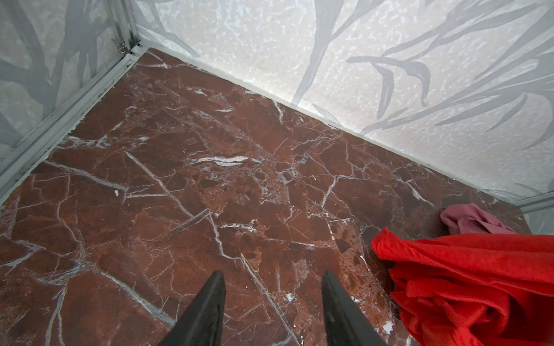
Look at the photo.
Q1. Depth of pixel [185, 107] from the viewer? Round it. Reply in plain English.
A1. 37cm.

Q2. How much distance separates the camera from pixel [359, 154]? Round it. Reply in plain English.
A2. Its depth is about 47cm.

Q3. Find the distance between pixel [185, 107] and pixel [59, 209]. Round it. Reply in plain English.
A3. It comes to 23cm.

